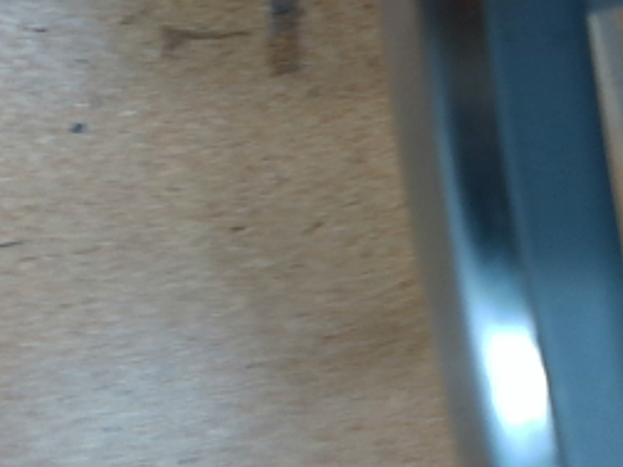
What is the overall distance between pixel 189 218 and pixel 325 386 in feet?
0.241

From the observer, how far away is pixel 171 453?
250mm

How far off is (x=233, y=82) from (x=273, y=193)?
0.040 metres

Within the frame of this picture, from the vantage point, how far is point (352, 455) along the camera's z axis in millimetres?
260

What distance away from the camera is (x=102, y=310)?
0.248 metres

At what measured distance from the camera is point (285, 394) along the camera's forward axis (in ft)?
0.843

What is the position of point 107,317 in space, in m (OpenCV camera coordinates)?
(-0.066, 0.027, 0.248)

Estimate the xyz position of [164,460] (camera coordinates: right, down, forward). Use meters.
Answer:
(-0.048, 0.074, 0.249)

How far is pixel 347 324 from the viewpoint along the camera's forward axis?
262 mm

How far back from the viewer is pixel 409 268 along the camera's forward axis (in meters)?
0.267

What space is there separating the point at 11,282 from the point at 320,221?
0.101 meters

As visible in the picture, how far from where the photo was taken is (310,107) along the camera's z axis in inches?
10.38

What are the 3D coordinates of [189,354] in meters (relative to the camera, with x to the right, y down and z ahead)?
(-0.040, 0.040, 0.252)

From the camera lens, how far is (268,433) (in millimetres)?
255

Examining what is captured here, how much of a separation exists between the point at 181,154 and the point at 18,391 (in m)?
0.091

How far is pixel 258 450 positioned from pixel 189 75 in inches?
5.04

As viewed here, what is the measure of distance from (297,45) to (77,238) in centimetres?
9.8

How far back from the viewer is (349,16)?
268mm
